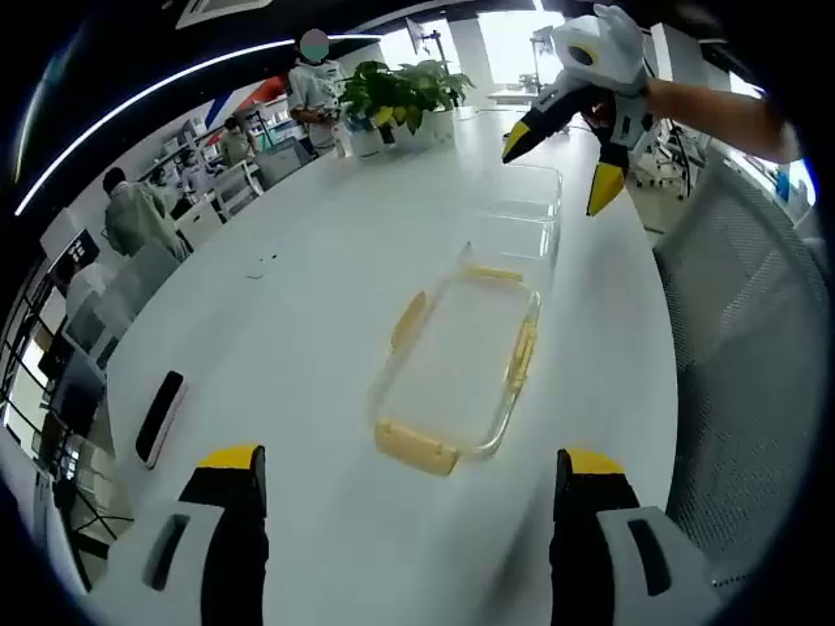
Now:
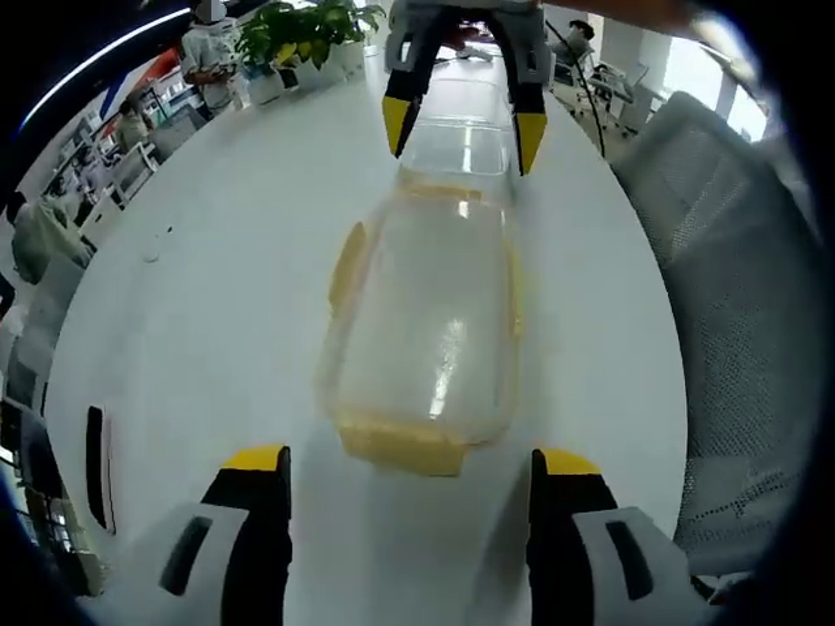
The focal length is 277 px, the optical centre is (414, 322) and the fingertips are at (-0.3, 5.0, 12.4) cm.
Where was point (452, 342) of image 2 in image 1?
[469, 387]
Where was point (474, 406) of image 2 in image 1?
[472, 431]
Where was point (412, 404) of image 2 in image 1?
[431, 423]
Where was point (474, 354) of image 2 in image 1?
[482, 397]
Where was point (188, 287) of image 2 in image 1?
[283, 307]
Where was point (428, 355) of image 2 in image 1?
[450, 393]
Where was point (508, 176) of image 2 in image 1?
[547, 262]
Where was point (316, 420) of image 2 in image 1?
[361, 425]
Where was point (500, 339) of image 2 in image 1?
[503, 389]
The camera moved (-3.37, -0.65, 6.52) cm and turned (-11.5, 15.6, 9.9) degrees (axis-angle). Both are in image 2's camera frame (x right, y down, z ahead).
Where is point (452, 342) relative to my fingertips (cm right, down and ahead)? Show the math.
In image 1: (469, 387)
Lens distortion: small
Without the rotation = (469, 387) rotated by (11.5, -15.6, -9.9) degrees = (398, 326)
Shift in x = 398 - 452 = -54 px
Pixels from centre = 398 - 414 = -16 px
Depth = (focal length * move right - pixels from centre * move ahead) / shift = (277 * (-3.37) - (-16) * 6.52) / (-54) = (-933.49 - (-104.32)) / (-54) = -829.17 / (-54) = 15.4 cm
Right of the camera = (x - centre x) * depth / focal length = (452 - 414) * 15.4 / 277 = 2.1 cm
Down from the camera = (y - centre y) * depth / focal length = (342 - 322) * 15.4 / 277 = 1.1 cm
From the fingertips = (right, down, depth) - fingertips = (2.1, 1.1, 15.4) - (-0.3, 5.0, 12.4) = (2.4, -3.9, 3.0) cm
Would closing now pinch that exact spot? no
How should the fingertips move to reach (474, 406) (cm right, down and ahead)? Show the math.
In image 1: (472, 431)
Lens distortion: small
Without the rotation = (472, 431) rotated by (11.5, -15.6, -9.9) degrees = (407, 365)
Shift in x = 407 - 474 = -67 px
Pixels from centre = 407 - 414 = -7 px
Depth = (focal length * move right - pixels from centre * move ahead) / shift = (277 * (-3.37) - (-7) * 6.52) / (-67) = (-933.49 - (-45.64)) / (-67) = -887.85 / (-67) = 13.3 cm
Right of the camera: about 3.0 cm
Down from the camera: about 4.2 cm
From the fingertips = (right, down, depth) - fingertips = (3.0, 4.2, 13.3) - (-0.3, 5.0, 12.4) = (3.3, -0.8, 0.9) cm
Would closing now pinch that exact spot? maybe
